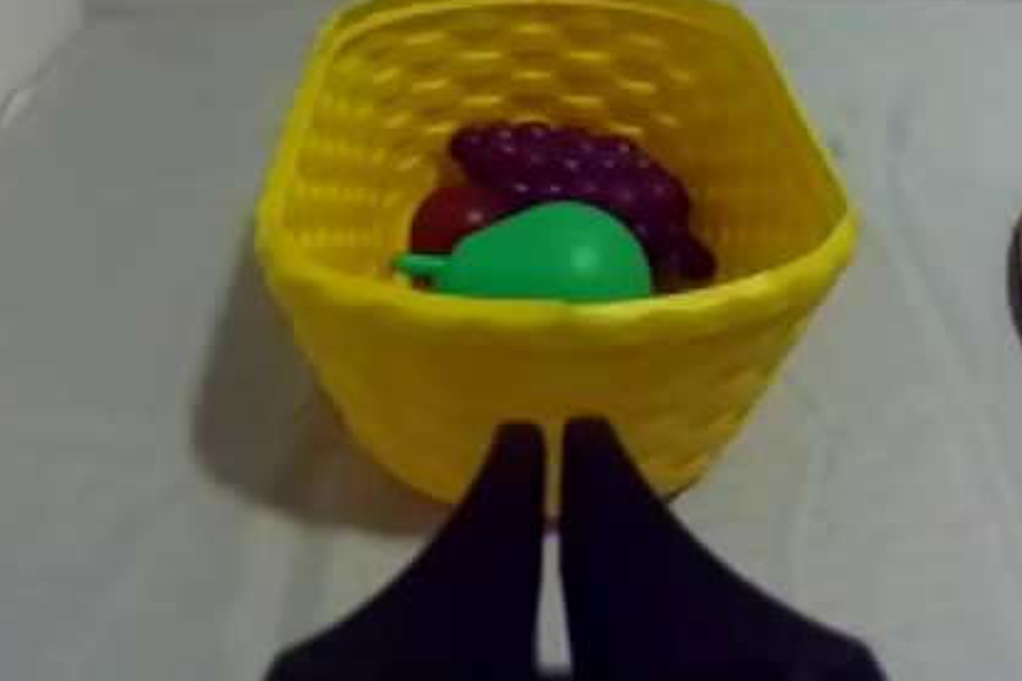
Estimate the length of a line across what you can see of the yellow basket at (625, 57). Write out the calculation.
Real size ≈ 17.6 cm
Edge pixels: (258, 245), (852, 225)
Apparent size = √((852 − 258)² + (245 − 225)²) = 594 px
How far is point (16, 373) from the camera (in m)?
0.38
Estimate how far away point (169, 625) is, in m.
0.28
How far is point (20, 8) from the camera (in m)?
0.57
